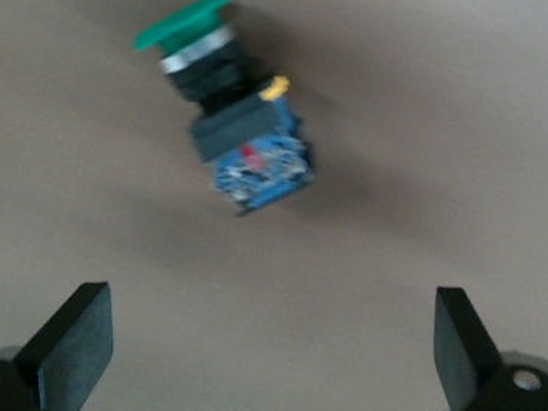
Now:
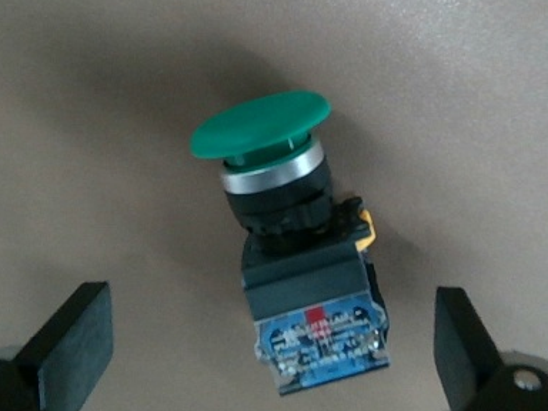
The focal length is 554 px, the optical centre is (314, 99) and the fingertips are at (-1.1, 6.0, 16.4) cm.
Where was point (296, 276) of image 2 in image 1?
[226, 125]
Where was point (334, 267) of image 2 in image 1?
[252, 113]
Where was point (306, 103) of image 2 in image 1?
out of view
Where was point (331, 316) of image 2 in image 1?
[257, 150]
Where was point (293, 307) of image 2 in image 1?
[228, 148]
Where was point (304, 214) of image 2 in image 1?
[221, 77]
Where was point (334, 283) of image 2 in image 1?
[254, 125]
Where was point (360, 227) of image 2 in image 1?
[269, 81]
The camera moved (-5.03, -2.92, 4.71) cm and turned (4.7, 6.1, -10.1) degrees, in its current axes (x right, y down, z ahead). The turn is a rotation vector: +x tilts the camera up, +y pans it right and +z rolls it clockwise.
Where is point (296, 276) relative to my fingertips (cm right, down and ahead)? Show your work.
Match in image 1: (226, 125)
Lens distortion: small
Corrected for the turn = (226, 125) rotated by (-4.7, -6.1, 10.1) degrees = (156, 150)
Parallax in x = 156 - 296 = -140 px
Pixels from centre = 156 - 314 = -158 px
Depth = (focal length * move right - pixels from centre * move ahead) / parallax = (554 * (-5.03) - (-158) * 4.71) / (-140) = (-2786.62 - (-744.18)) / (-140) = -2042.44 / (-140) = 14.6 cm
Right of the camera = (x - centre x) * depth / focal length = (296 - 314) * 14.6 / 554 = -0.5 cm
Down from the camera = (y - centre y) * depth / focal length = (276 - 99) * 14.6 / 554 = 4.7 cm
From the fingertips = (right, down, depth) - fingertips = (-0.5, 4.7, 14.6) - (-1.1, 6.0, 16.4) = (0.6, -1.3, -1.8) cm
Between the fingers? maybe
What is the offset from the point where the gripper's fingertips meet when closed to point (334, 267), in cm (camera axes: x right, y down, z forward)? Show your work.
Match in image 1: (252, 113)
Lens distortion: small
Corrected for the turn = (252, 113) rotated by (-4.7, -6.1, 10.1) degrees = (186, 142)
Parallax in x = 186 - 334 = -148 px
Pixels from centre = 186 - 314 = -128 px
Depth = (focal length * move right - pixels from centre * move ahead) / parallax = (554 * (-5.03) - (-128) * 4.71) / (-148) = (-2786.62 - (-602.88)) / (-148) = -2183.74 / (-148) = 14.8 cm
Right of the camera = (x - centre x) * depth / focal length = (334 - 314) * 14.8 / 554 = 0.5 cm
Down from the camera = (y - centre y) * depth / focal length = (267 - 99) * 14.8 / 554 = 4.5 cm
From the fingertips = (right, down, depth) - fingertips = (0.5, 4.5, 14.8) - (-1.1, 6.0, 16.4) = (1.6, -1.5, -1.6) cm
Between the fingers? maybe
